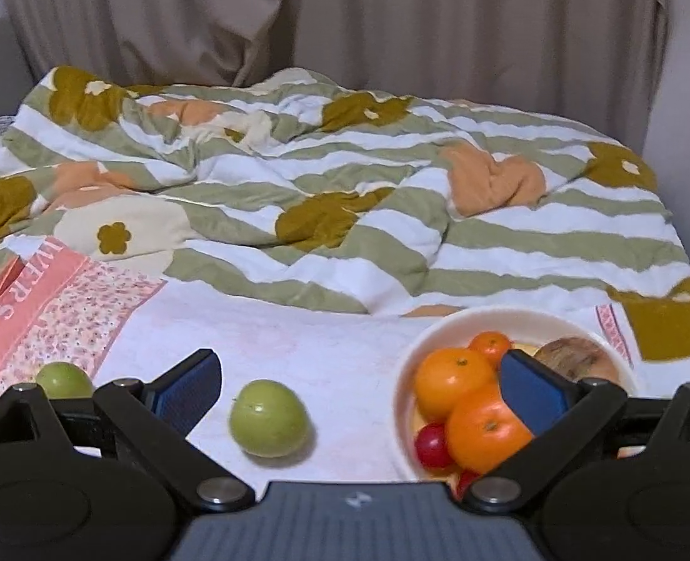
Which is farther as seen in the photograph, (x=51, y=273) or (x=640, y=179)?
(x=640, y=179)

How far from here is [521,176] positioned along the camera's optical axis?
2.871 feet

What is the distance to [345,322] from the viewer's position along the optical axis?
43.5cm

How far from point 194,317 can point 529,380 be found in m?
0.369

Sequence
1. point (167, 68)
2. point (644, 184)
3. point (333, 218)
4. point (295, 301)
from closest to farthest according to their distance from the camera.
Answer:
point (295, 301), point (333, 218), point (644, 184), point (167, 68)

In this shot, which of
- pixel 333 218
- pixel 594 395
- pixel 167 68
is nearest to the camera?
pixel 594 395

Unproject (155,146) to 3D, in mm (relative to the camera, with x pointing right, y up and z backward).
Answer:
(-438, 302, -980)

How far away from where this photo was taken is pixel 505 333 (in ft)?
1.234

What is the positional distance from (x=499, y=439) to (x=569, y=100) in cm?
136.9

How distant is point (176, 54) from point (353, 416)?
1313 millimetres

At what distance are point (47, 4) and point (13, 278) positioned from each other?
4.493ft

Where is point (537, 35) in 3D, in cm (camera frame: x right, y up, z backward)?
(56.3, 70.8, -114.5)

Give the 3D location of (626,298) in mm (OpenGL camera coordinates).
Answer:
(429, -34, -622)

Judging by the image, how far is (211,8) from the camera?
3.695 feet

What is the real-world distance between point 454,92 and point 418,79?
0.119 meters

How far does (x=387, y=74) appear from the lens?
134.1 centimetres

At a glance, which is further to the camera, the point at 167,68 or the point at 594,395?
the point at 167,68

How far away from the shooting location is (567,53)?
3.875 feet

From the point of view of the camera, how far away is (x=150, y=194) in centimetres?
92.2

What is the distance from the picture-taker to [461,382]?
305mm

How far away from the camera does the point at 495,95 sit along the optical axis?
130.5 cm

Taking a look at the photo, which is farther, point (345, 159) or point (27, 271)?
point (345, 159)

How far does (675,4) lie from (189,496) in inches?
55.10
